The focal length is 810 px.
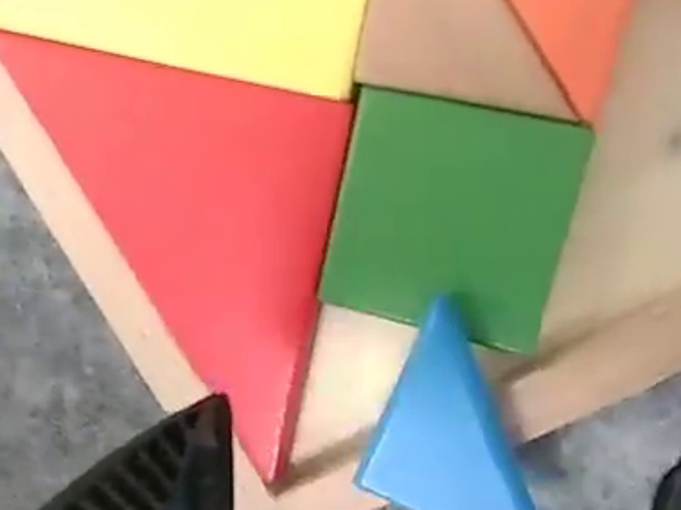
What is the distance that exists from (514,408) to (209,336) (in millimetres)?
63

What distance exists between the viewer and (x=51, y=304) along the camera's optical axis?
7.43 inches

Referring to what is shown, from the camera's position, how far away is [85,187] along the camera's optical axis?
6.78 inches

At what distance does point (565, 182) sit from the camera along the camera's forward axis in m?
0.144

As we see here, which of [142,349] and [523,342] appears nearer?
[523,342]

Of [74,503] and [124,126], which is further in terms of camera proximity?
[124,126]

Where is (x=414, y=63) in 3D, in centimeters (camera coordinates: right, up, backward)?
(1.3, 3.4, -14.8)

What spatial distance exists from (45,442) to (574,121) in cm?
14.1

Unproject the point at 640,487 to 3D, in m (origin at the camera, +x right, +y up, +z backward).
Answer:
(0.055, -0.043, -0.155)

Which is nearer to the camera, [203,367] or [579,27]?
[579,27]

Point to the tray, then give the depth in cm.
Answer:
[678,336], 14.9 cm

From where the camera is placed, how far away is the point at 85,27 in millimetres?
164

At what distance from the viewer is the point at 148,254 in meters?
0.172

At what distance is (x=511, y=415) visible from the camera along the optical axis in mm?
158

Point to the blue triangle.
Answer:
(448, 448)

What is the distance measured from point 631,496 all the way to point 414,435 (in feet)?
0.141

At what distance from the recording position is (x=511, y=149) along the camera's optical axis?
14.5 centimetres

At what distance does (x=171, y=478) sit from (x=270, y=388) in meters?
0.062

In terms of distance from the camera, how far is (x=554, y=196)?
0.145 meters
